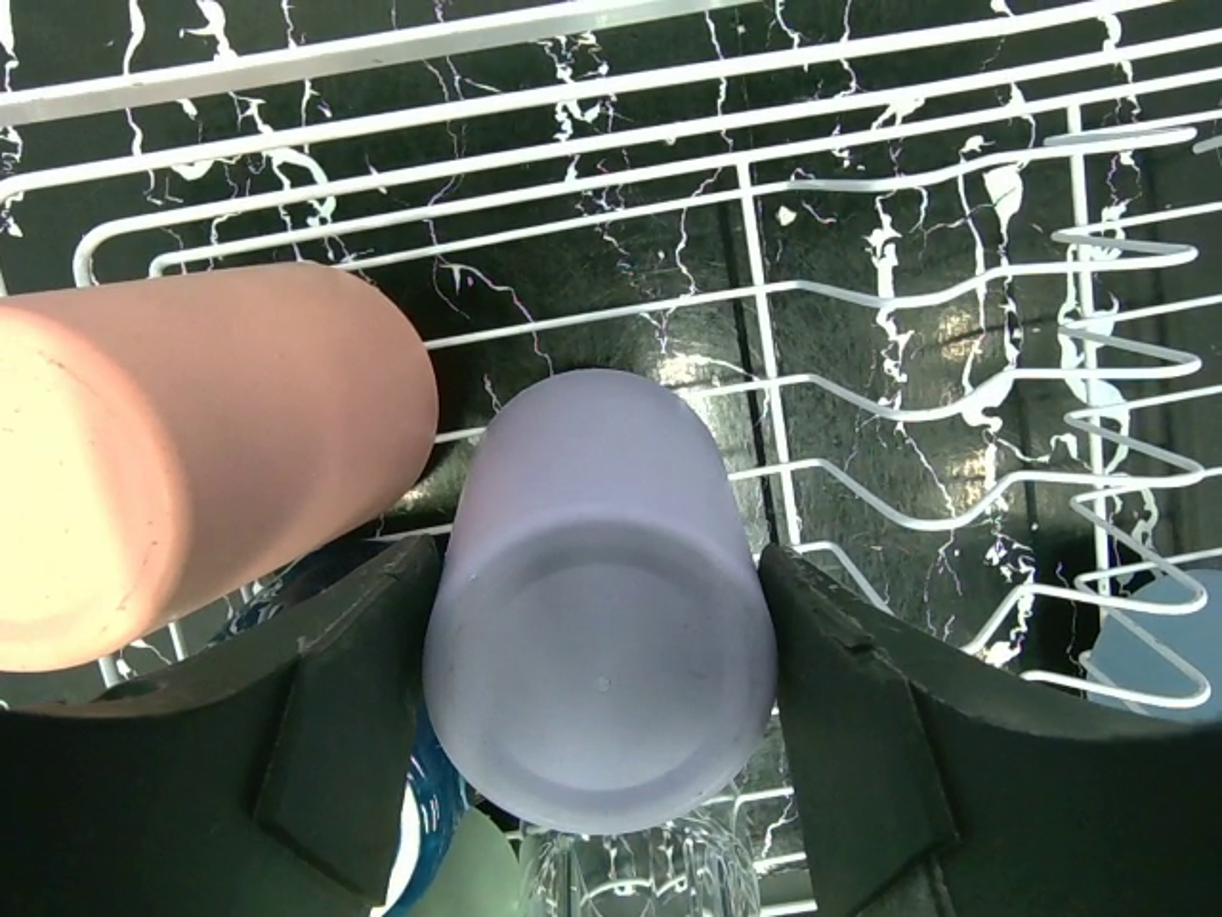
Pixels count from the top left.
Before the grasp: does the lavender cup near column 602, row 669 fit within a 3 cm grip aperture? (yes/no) no
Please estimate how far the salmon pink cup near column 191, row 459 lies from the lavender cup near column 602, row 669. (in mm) 74 mm
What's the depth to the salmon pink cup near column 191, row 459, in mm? 119 mm
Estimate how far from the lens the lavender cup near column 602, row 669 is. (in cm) 11.8 cm
